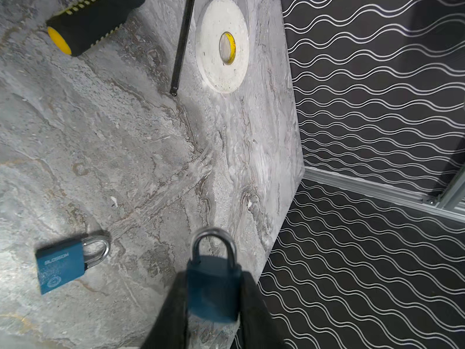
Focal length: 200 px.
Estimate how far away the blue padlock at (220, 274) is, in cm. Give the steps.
Real size ≈ 2.4 cm
Endpoints: (186, 273), (240, 276)
Size in the image = √((240 - 186)² + (276 - 273)²) = 54 px
Distance = focal length · real size / size in the image = 200 · 2.4 / 54 = 8.9 cm
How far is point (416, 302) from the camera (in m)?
0.505
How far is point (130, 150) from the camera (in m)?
0.226
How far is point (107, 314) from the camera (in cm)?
24.7
